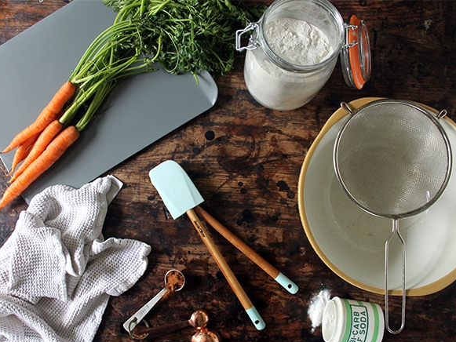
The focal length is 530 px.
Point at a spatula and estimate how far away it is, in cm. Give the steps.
Position in the image: (185, 204)
Edges: (160, 165), (262, 328)
Size in the image = √((262 − 160)² + (328 − 165)²) = 192 px
Physical size ≈ 28.3 cm
Distance = focal length × physical size / size in the image = 530 × 28.3 / 192 = 78.1 cm
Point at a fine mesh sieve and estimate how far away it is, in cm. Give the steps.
Position in the image: (393, 165)
Edges: (390, 100), (399, 330)
Size in the image = √((399 − 390)² + (330 − 100)²) = 230 px
Physical size ≈ 34.2 cm
Distance = focal length × physical size / size in the image = 530 × 34.2 / 230 = 78.8 cm
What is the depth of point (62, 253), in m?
0.763
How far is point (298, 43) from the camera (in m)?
0.710
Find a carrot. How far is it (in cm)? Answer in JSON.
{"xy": [40, 165], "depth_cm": 79.3}
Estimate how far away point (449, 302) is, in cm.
79.9
